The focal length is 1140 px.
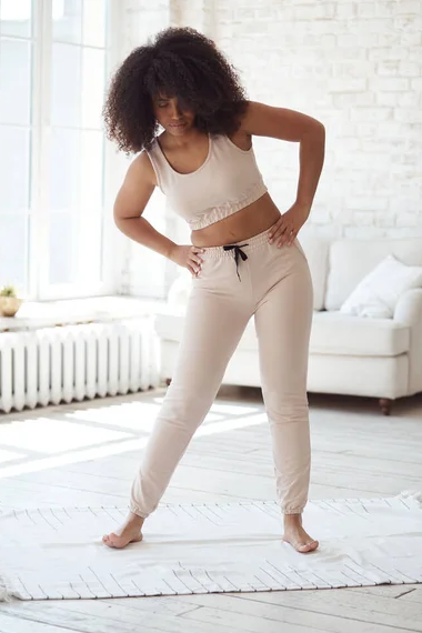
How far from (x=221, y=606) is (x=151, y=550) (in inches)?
18.0

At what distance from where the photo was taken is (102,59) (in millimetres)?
6707

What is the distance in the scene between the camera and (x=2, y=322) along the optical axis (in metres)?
5.61

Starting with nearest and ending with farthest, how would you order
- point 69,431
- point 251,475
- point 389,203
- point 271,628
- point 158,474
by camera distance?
point 271,628 → point 158,474 → point 251,475 → point 69,431 → point 389,203

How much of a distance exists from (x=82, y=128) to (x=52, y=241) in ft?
2.30

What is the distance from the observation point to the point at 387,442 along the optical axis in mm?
5000

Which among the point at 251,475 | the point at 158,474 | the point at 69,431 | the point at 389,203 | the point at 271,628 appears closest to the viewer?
the point at 271,628

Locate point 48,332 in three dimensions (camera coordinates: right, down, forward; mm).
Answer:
(-826, 82, 5780)

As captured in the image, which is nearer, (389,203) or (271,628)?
(271,628)

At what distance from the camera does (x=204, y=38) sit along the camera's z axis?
2.96 m

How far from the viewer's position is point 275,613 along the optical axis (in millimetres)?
2686

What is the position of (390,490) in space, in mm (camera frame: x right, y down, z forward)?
(633, 614, 4020)

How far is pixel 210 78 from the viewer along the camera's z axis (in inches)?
113

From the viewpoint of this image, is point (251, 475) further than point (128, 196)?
Yes

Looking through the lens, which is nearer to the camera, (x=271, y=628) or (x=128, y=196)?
(x=271, y=628)

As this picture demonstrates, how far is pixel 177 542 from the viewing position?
323 centimetres

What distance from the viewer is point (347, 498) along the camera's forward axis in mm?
3876

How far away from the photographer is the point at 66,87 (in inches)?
253

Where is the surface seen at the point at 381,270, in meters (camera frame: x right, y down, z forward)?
(0.92, -0.25, 6.17)

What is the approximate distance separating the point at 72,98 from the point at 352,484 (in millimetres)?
3280

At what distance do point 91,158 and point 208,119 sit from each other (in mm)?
3845

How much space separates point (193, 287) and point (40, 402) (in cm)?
282

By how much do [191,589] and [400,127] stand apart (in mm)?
4291
